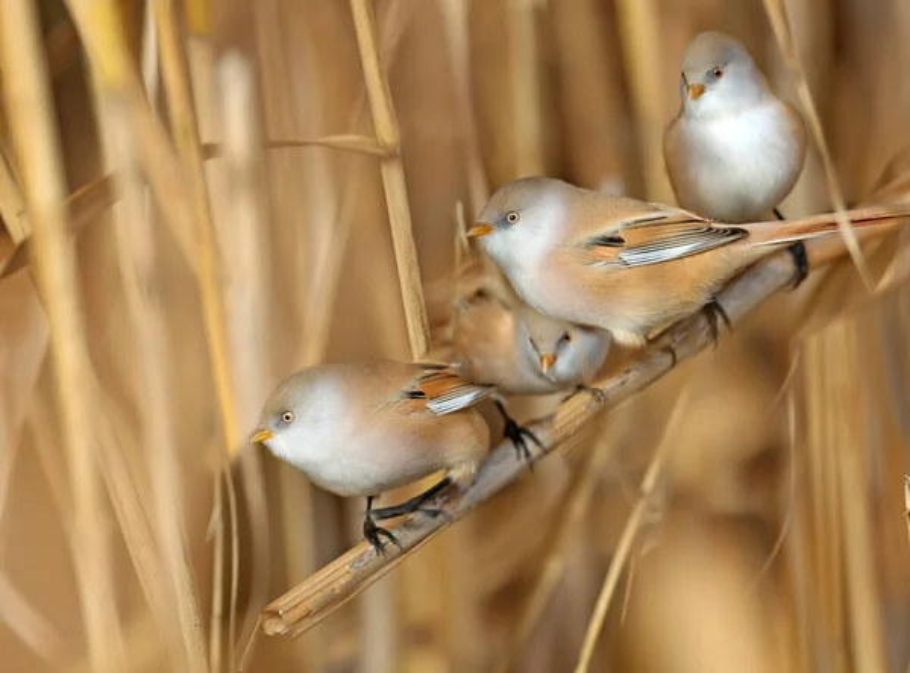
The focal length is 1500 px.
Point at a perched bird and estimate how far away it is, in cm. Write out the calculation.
Pixel: (625, 253)
Edge pixels: (467, 232), (904, 214)
Span in the image = √((904 - 467)² + (232 - 214)²) = 437 px
Actual span ≈ 14.8 cm
Depth = focal length · actual span / span in the image = 1500 · 14.8 / 437 = 50.8 cm
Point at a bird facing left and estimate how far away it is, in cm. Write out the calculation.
Pixel: (378, 431)
Edge pixels: (257, 428), (533, 437)
Span in the image = √((533 - 257)² + (437 - 428)²) = 276 px
Actual span ≈ 9.0 cm
Depth = focal length · actual span / span in the image = 1500 · 9.0 / 276 = 48.9 cm
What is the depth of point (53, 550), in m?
0.521
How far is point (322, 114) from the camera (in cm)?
55.0
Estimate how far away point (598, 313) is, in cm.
50.6
